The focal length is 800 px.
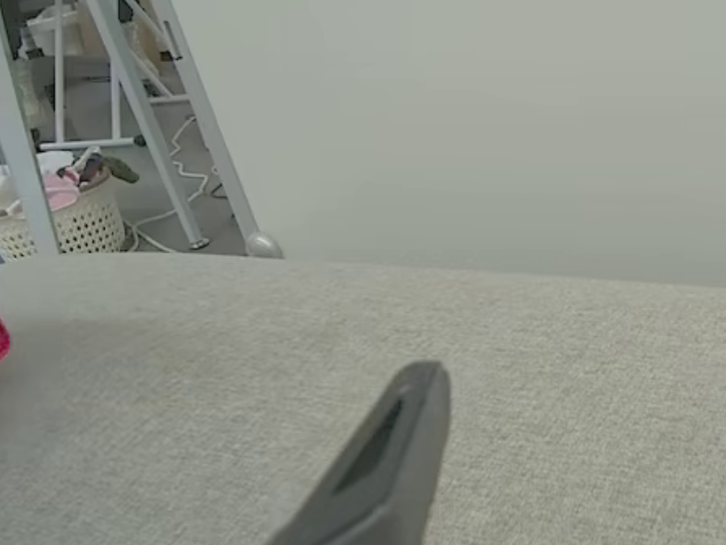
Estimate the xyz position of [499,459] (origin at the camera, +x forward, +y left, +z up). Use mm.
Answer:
(259, -44, -62)

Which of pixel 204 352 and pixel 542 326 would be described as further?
pixel 204 352

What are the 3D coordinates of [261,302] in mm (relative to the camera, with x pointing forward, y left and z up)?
(433, 49, -16)

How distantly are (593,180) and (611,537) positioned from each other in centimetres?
41.3

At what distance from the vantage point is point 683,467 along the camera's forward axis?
0.229 m

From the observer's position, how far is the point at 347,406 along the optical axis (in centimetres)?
31.2

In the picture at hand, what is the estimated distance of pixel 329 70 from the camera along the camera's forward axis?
703mm

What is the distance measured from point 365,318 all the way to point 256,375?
0.058 m

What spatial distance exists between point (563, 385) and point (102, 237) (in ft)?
4.762

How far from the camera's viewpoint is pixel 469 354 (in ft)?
1.079

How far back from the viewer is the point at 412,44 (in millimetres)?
633

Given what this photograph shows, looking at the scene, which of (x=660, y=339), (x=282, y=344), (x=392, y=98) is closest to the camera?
(x=660, y=339)

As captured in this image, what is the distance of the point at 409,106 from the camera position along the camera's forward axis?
665mm

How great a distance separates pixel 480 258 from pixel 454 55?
0.176 m

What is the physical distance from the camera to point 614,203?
58.4 cm

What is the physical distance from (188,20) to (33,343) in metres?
0.415

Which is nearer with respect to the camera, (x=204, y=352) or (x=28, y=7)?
(x=204, y=352)

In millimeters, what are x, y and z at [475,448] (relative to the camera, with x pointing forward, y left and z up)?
(267, -37, -60)

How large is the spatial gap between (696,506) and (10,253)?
1.575 m

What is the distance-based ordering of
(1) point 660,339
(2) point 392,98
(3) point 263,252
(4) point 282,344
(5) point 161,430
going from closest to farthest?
(1) point 660,339, (5) point 161,430, (4) point 282,344, (2) point 392,98, (3) point 263,252

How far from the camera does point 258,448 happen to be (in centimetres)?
30.4

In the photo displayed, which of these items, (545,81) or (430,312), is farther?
(545,81)

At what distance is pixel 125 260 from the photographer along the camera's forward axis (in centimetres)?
56.4
